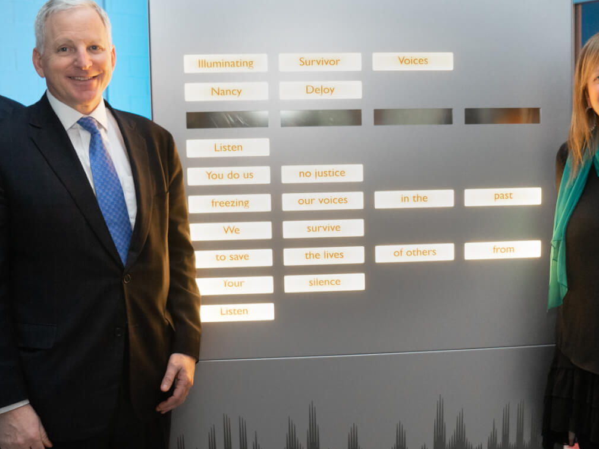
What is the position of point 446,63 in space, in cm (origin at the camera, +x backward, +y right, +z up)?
(-183, 41, 45)

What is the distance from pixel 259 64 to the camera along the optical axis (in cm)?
181

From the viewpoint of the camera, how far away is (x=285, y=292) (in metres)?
1.89

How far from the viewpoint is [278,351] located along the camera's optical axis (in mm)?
1928

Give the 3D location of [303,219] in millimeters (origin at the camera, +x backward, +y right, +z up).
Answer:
(-1858, 15, 15)

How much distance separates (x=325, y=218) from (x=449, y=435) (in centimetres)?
77

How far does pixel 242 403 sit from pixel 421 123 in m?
0.96

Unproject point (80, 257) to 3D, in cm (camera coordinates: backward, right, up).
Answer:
(-150, -48, -7)

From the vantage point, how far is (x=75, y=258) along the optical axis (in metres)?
1.50

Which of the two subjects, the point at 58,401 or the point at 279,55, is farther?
the point at 279,55

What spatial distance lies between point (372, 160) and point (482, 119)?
34 cm

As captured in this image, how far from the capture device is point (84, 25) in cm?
151

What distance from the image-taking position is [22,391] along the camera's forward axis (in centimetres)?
149

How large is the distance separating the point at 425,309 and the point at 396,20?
826mm

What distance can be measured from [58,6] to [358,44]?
0.76 meters

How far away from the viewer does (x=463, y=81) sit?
1.84 metres

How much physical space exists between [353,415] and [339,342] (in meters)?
0.23

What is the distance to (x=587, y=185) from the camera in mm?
1651

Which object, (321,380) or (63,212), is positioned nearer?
(63,212)

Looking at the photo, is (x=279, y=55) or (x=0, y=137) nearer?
(x=0, y=137)

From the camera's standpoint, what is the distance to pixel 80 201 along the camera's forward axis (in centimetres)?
149
